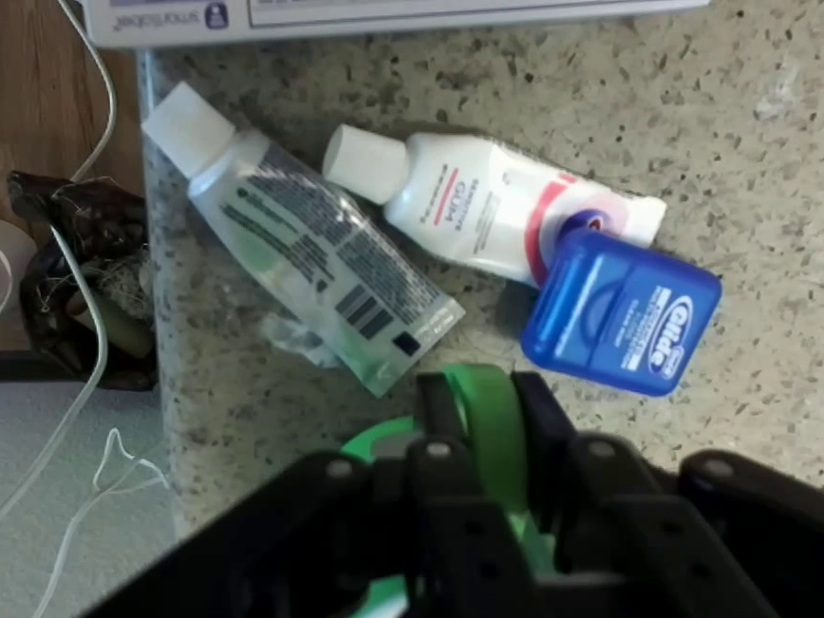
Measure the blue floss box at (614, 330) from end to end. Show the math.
True size ≈ 4.0 cm
Opposite edges: (595, 382), (647, 247)
Apparent size = sqrt((647 - 595)^2 + (382 - 247)^2) = 145 px
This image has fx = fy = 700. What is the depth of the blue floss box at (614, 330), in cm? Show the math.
Depth = focal length * true size / apparent size = 700 * 4.0 / 145 = 19.3 cm
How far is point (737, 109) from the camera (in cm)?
19.9
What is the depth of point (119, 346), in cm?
88.5
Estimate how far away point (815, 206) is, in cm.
20.9
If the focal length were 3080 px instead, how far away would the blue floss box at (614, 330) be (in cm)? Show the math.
Depth = focal length * true size / apparent size = 3080 * 4.0 / 145 = 85.0 cm
